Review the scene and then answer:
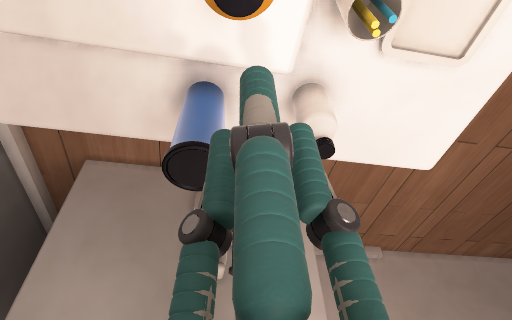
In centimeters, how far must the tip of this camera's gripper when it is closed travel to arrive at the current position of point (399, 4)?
29.6

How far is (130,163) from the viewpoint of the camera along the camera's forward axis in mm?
1835

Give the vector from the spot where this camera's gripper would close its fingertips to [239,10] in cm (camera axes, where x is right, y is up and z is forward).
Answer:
(-1.6, 11.3, 12.4)

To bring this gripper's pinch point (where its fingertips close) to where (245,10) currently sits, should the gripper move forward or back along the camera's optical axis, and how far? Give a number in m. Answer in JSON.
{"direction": "forward", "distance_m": 0.124}

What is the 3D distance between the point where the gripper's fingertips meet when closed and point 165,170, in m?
0.27

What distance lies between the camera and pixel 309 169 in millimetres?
122

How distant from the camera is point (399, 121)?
0.54 meters

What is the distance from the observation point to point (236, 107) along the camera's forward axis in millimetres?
509

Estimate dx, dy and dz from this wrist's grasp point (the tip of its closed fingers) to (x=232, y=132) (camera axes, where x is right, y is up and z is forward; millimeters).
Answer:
(-8, -3, -50)

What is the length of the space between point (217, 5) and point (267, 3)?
0.171ft

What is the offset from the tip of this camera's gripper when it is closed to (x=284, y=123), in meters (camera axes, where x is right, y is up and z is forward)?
(0.005, 0.000, -0.049)

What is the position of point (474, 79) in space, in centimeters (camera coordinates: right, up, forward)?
(34.3, 12.6, 48.9)

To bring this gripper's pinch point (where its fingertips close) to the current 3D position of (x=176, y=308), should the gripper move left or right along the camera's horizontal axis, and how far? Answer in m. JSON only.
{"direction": "left", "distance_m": 0.026}

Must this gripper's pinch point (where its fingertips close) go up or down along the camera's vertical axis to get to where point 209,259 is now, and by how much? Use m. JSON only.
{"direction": "down", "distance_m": 0.044}

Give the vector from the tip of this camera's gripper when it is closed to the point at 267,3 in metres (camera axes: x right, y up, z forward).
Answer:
(0.008, 0.131, 0.148)

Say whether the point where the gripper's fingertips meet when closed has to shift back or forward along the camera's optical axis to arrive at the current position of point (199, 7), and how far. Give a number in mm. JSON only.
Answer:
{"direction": "forward", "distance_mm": 243}

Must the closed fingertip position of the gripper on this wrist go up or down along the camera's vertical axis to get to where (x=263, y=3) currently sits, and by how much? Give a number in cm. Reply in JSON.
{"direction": "up", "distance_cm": 13.0}

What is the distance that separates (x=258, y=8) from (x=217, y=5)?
33 millimetres

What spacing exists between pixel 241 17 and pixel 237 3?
3.6 cm

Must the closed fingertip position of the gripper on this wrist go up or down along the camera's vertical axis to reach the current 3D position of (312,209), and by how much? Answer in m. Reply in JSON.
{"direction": "down", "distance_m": 0.028}
